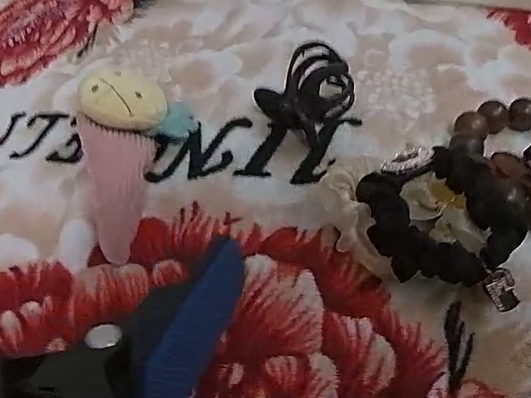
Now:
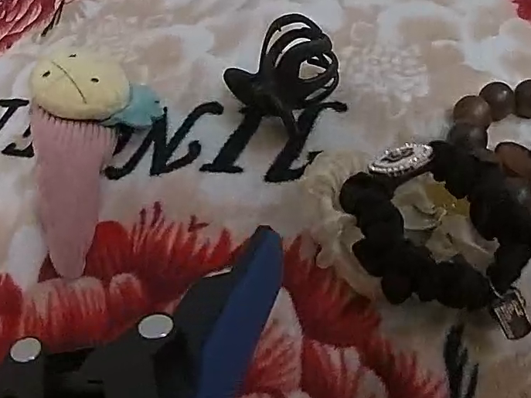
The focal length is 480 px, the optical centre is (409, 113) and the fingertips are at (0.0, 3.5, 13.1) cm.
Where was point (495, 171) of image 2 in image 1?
[487, 172]
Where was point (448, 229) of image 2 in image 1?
[448, 220]
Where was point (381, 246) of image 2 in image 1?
[390, 231]
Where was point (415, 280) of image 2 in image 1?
[419, 260]
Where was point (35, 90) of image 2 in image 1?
[83, 103]
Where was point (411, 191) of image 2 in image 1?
[416, 188]
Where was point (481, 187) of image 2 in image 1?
[476, 185]
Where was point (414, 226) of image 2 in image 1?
[419, 217]
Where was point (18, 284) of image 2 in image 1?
[68, 269]
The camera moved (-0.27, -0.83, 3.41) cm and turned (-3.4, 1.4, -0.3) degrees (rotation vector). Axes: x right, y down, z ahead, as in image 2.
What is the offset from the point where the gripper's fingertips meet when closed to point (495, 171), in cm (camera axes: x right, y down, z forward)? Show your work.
Match in image 1: (487, 172)
Lens distortion: small
With the camera's turn undone = (487, 172) rotated by (3.4, -1.4, 0.3) degrees = (474, 143)
Parallax in y = 143 - 171 = -28 px
Pixels from centre = 143 - 113 = 30 px
Depth = (focal length × move down - pixels from centre × move ahead) / parallax = (480 × (-0.83) - 30 × 3.41) / (-28) = (-398.4 - 102.3) / (-28) = -500.7 / (-28) = 17.9 cm
Right of the camera = (x - centre x) × depth / focal length = (495 - 409) × 17.9 / 480 = 3.2 cm
Down from the camera = (y - centre y) × depth / focal length = (171 - 113) × 17.9 / 480 = 2.2 cm
From the fingertips = (right, down, depth) - fingertips = (3.2, 2.2, 17.9) - (0.0, 3.5, 13.1) = (3.2, -1.3, 4.8) cm
Would the fingertips close on that exact spot? no
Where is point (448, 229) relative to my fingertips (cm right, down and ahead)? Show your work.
Match in image 1: (448, 220)
Lens distortion: small
With the camera's turn undone = (448, 220) rotated by (3.4, -1.4, 0.3) degrees = (435, 190)
Parallax in y = 190 - 229 = -39 px
Pixels from centre = 190 - 113 = 77 px
Depth = (focal length × move down - pixels from centre × move ahead) / parallax = (480 × (-0.83) - 77 × 3.41) / (-39) = (-398.4 - 262.57) / (-39) = -660.97 / (-39) = 16.9 cm
Right of the camera = (x - centre x) × depth / focal length = (448 - 409) × 16.9 / 480 = 1.4 cm
Down from the camera = (y - centre y) × depth / focal length = (229 - 113) × 16.9 / 480 = 4.1 cm
From the fingertips = (right, down, depth) - fingertips = (1.4, 4.1, 16.9) - (0.0, 3.5, 13.1) = (1.4, 0.6, 3.8) cm
Would the fingertips close on that exact spot? no
